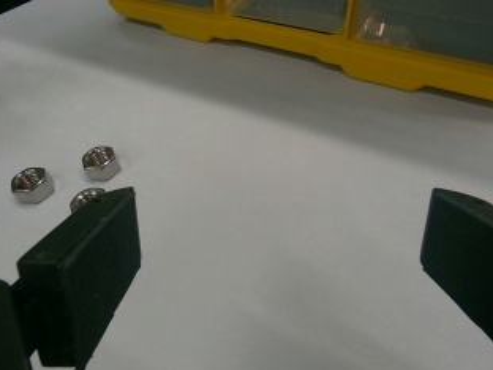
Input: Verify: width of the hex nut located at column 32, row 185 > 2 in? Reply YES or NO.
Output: NO
